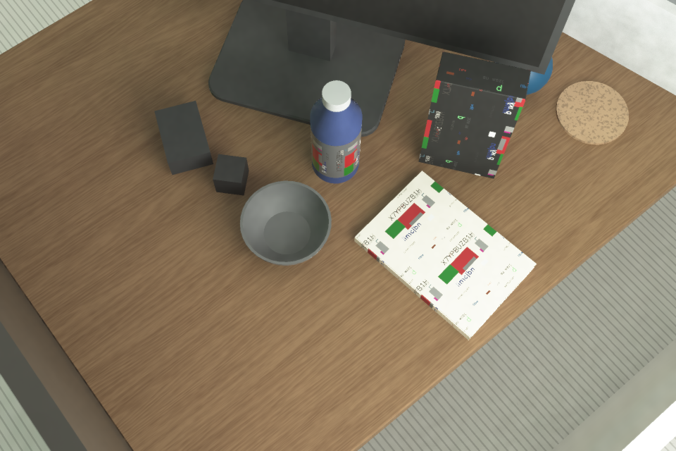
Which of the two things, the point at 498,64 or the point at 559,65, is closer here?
the point at 498,64

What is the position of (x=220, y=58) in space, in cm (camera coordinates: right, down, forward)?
(-14.7, -21.0, 105.4)

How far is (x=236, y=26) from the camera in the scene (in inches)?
42.25

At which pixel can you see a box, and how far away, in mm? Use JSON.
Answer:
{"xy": [472, 114], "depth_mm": 886}

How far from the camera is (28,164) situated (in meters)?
1.002

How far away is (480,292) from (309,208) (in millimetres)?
216

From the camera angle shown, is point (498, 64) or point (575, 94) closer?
point (498, 64)

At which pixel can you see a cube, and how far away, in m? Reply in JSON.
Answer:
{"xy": [231, 175], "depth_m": 0.962}

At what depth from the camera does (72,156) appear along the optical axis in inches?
39.66

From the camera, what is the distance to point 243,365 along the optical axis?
0.908 meters

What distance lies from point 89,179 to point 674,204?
1219mm

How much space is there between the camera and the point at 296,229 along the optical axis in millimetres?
968

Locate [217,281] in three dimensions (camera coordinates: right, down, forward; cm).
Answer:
(-13.5, 6.3, 94.6)

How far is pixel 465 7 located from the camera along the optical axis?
2.866 feet

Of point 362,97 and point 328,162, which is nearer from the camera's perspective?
point 328,162

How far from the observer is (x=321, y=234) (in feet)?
3.125

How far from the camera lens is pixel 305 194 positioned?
0.964 metres

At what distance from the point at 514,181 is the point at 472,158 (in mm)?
68

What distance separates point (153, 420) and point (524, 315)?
3.023 feet
